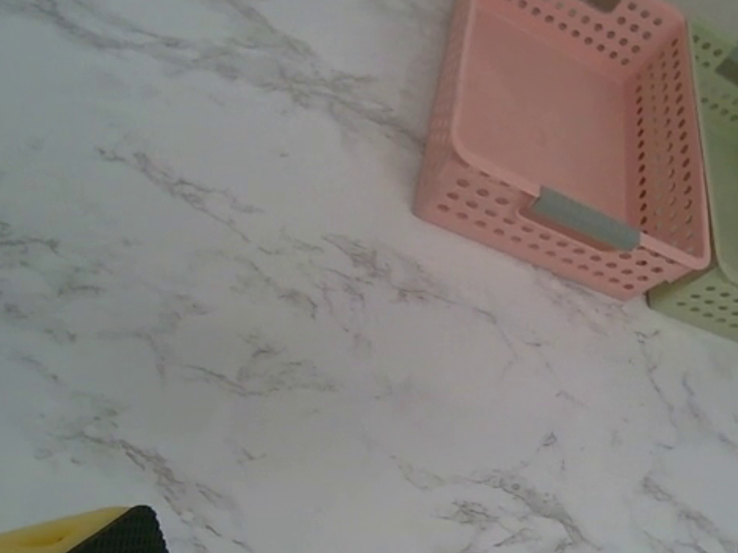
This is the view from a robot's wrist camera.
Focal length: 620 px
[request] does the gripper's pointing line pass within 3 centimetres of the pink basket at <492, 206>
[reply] Nope
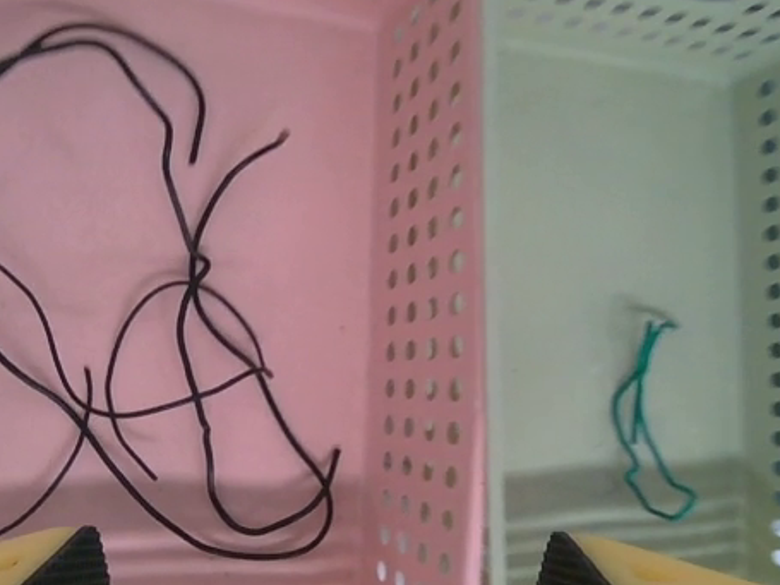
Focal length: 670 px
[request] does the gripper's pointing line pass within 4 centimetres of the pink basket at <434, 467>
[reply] Nope
